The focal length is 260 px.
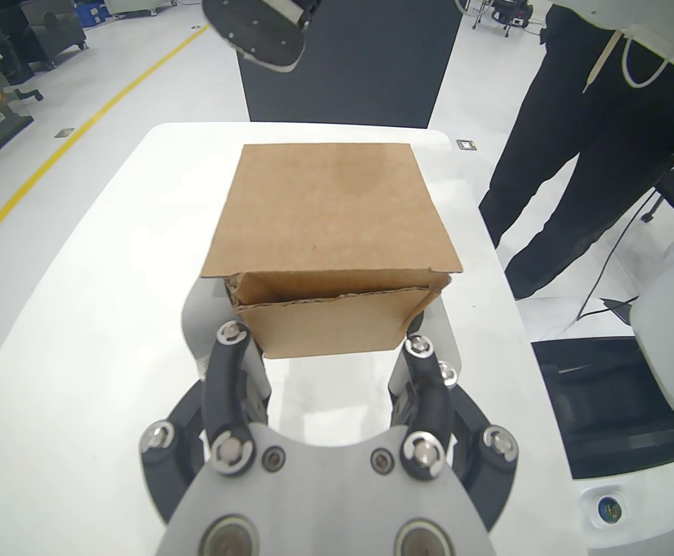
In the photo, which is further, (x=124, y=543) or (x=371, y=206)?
(x=124, y=543)

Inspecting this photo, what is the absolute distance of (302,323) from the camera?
0.332 ft

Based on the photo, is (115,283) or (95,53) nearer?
(115,283)

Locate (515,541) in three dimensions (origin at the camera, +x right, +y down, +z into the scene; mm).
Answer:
(142, 208, 179)

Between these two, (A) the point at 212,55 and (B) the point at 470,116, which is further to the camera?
(A) the point at 212,55

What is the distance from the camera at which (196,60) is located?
2.451 m

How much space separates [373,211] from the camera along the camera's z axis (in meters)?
0.099

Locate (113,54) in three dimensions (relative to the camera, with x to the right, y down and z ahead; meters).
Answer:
(-2.591, -2.602, 2.600)

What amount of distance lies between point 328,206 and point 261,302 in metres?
0.045

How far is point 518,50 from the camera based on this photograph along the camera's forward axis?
10.344 ft

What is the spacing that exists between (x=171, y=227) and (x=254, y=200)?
32.1 centimetres

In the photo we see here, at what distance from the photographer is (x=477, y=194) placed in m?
1.489

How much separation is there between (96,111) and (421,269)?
2.964m

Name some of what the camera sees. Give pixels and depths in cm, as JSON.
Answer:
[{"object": "dark upright panel", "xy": [340, 61], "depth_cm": 85.7}]

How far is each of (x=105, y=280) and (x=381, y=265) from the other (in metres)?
0.371

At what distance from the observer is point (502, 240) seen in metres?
1.307

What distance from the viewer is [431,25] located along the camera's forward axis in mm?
768

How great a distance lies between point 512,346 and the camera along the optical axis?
0.272m
